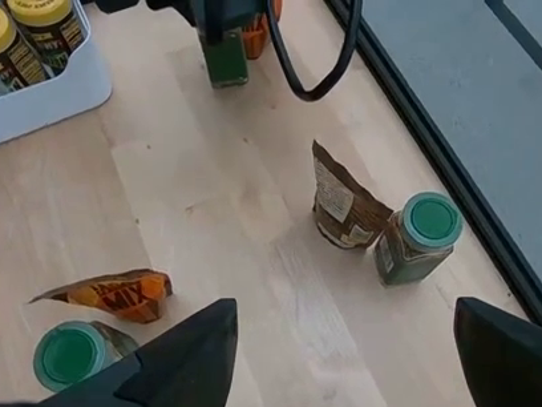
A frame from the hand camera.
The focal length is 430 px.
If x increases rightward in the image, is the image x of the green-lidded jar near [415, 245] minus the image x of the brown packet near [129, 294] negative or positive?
Positive.
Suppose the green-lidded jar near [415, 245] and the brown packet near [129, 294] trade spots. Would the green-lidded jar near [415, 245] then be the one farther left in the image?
Yes.
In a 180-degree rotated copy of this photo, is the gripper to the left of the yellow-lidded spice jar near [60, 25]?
Yes.
